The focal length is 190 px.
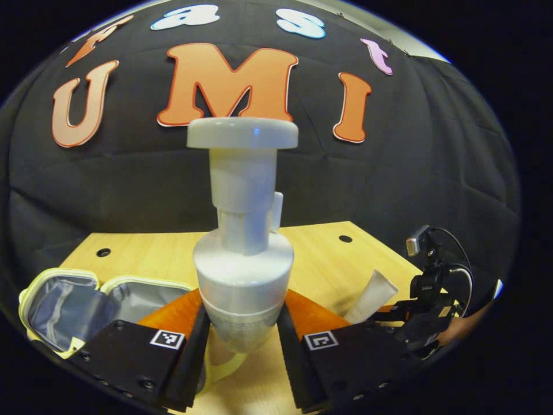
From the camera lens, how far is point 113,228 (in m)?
0.467

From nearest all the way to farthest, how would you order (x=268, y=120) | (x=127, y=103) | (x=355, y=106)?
(x=268, y=120) → (x=127, y=103) → (x=355, y=106)

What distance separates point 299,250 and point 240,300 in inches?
18.98

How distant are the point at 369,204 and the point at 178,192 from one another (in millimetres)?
804

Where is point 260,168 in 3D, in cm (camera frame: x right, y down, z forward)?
(-0.6, -1.7, 6.8)

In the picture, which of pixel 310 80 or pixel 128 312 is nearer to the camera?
pixel 128 312

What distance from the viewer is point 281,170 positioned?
586mm

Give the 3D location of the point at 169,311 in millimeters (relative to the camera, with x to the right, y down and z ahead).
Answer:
(-63, 74, 83)

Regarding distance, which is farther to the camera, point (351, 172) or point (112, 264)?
point (351, 172)

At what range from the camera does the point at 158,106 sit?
1.162 ft

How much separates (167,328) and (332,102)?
0.678m

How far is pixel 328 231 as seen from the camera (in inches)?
26.75

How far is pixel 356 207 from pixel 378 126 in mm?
413

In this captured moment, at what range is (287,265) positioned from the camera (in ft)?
0.280

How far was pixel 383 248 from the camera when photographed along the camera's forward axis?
59.7cm

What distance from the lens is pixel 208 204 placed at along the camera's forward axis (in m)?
0.570

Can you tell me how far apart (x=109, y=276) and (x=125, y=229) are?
248 mm

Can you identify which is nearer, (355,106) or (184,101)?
(184,101)

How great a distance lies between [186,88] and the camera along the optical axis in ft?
1.173

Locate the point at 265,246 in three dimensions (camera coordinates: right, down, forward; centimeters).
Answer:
(-0.5, 2.1, 8.8)

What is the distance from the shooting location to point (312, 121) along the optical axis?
1.716ft

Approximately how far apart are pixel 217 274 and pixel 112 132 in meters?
0.570

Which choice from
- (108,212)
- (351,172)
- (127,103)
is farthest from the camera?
(351,172)
